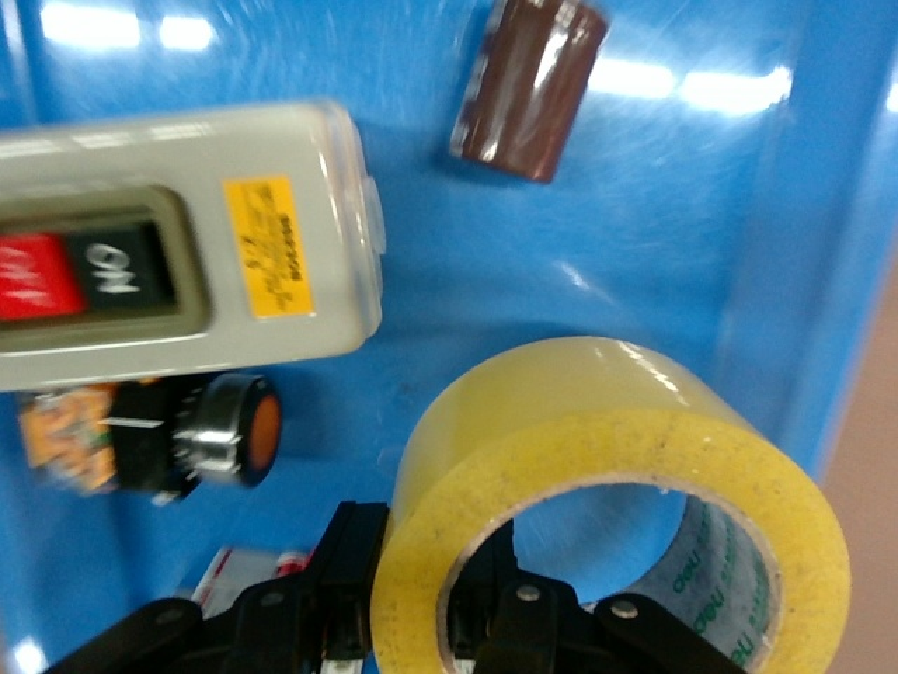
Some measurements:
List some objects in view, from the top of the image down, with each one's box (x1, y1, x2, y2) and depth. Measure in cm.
brown cylindrical capacitor: [450, 0, 608, 183]; 13.1 cm
black push button switch: [65, 223, 175, 310]; 11.6 cm

